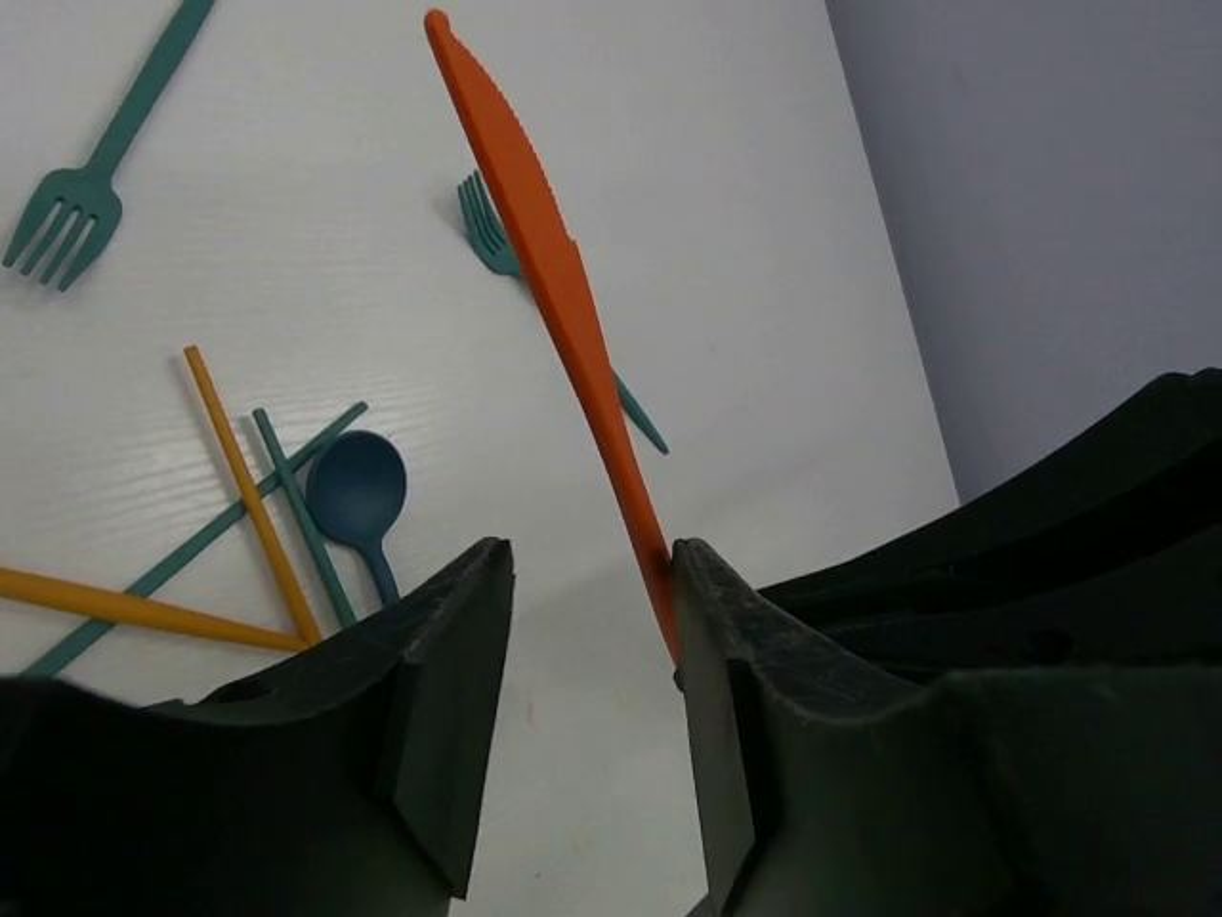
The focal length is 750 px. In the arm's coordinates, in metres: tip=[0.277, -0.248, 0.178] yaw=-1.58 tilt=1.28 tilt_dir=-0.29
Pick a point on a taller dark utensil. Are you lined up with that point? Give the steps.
Taller dark utensil: at (83, 191)
Where the gripper would land if it went straight down: (293, 609)
Gap right in the image ≈ -0.084 m
Gap up in the image ≈ 0.129 m
Image right, in the arm's axes = (cos(yaw), sin(yaw)) = (cos(-1.58), sin(-1.58)) = (-0.009, -1.000)
Image up, in the arm's axes = (-sin(yaw), cos(yaw)) = (1.000, -0.009)
Move = gap right × image right + gap up × image up = -0.084 × (-0.009, -1.000) + 0.129 × (1.000, -0.009) = (0.130, 0.083) m
Target = tip + move = (0.277, -0.248) + (0.130, 0.083) = (0.407, -0.165) m
Distance to move = √(0.130² + 0.083²) = 0.154 m
Lined up (within 0.02 m)? 0.154 ≥ 0.02, so no
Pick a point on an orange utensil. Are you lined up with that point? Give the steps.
Orange utensil: at (548, 256)
Where the gripper would land if it went straight down: (293, 609)
Gap right in the image ≈ -0.036 m (as if seen from straight overhead; perspective puts the point's pixel right of the landing spot)
Gap up in the image ≈ 0.035 m
Image right, in the arm's axes = (cos(yaw), sin(yaw)) = (cos(-1.58), sin(-1.58)) = (-0.009, -1.000)
Image up, in the arm's axes = (-sin(yaw), cos(yaw)) = (1.000, -0.009)
Move = gap right × image right + gap up × image up = -0.036 × (-0.009, -1.000) + 0.035 × (1.000, -0.009) = (0.035, 0.036) m
Target = tip + move = (0.277, -0.248) + (0.035, 0.036) = (0.312, -0.212) m
Distance to move = √(0.035² + 0.036²) = 0.050 m
Lined up (within 0.02 m)? 0.050 ≥ 0.02, so no
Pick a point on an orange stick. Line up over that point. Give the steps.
Orange stick: at (249, 488)
Where the gripper would land if it went straight down: (293, 609)
Gap right in the image ≈ -0.021 m
Gap up in the image ≈ 0.040 m
Image right, in the arm's axes = (cos(yaw), sin(yaw)) = (cos(-1.58), sin(-1.58)) = (-0.009, -1.000)
Image up, in the arm's axes = (-sin(yaw), cos(yaw)) = (1.000, -0.009)
Move = gap right × image right + gap up × image up = -0.021 × (-0.009, -1.000) + 0.040 × (1.000, -0.009) = (0.040, 0.021) m
Target = tip + move = (0.277, -0.248) + (0.040, 0.021) = (0.317, -0.227) m
Distance to move = √(0.040² + 0.021²) = 0.045 m
Lined up before moving (within 0.02 m)? 0.045 ≥ 0.02, so no
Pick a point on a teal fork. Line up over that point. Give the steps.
Teal fork: at (485, 234)
Where the gripper would land if it went straight down: (293, 609)
Gap right in the image ≈ 0.069 m
Gap up in the image ≈ 0.181 m
Image right, in the arm's axes = (cos(yaw), sin(yaw)) = (cos(-1.58), sin(-1.58)) = (-0.009, -1.000)
Image up, in the arm's axes = (-sin(yaw), cos(yaw)) = (1.000, -0.009)
Move = gap right × image right + gap up × image up = 0.069 × (-0.009, -1.000) + 0.181 × (1.000, -0.009) = (0.180, -0.071) m
Target = tip + move = (0.277, -0.248) + (0.180, -0.071) = (0.457, -0.319) m
Distance to move = √(0.180² + (-0.071)²) = 0.193 m
Lined up before moving (within 0.02 m)? 0.193 ≥ 0.02, so no
